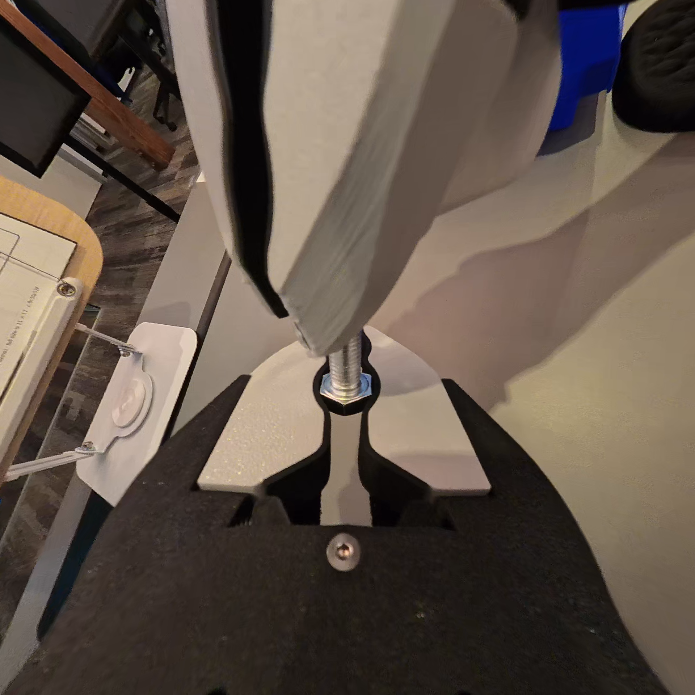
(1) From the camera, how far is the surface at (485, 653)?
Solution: 4.0 cm
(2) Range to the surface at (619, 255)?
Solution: 19.6 cm
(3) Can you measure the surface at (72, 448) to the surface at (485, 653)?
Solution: 257.4 cm
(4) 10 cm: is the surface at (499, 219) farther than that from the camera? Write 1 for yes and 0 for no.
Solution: 1
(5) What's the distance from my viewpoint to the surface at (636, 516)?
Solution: 15.6 cm
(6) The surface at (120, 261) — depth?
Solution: 236.3 cm
